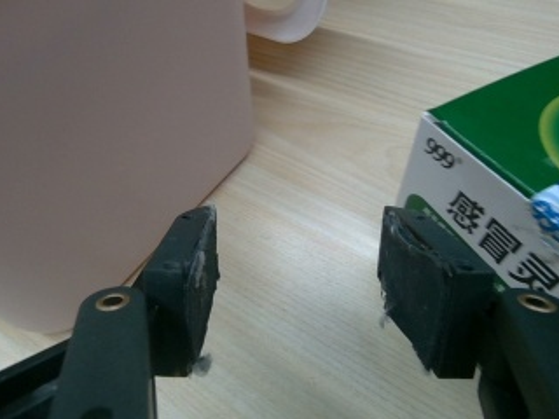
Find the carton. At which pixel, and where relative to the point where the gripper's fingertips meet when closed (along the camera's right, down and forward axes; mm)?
[524,201], offset (57, -8, -16)

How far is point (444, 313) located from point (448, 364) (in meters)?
0.011

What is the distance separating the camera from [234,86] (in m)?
0.173

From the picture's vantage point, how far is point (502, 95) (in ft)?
0.387

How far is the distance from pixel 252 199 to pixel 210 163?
1.12 inches

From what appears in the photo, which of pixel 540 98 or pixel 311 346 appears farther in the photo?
pixel 311 346

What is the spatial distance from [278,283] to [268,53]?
186 millimetres

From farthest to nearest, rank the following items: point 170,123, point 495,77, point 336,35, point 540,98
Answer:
point 336,35
point 495,77
point 170,123
point 540,98

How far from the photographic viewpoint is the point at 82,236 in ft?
0.436

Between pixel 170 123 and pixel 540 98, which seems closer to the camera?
pixel 540 98

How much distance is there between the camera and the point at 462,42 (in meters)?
0.276

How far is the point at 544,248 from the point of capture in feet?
0.318

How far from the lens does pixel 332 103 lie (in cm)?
24.0

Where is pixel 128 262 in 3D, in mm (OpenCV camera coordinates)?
(-65, 23, 161)

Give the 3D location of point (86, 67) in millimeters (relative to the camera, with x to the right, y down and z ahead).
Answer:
(-56, -41, 107)

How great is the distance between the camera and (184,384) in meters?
0.141

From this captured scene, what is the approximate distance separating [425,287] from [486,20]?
29.9cm

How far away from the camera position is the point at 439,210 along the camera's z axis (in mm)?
128
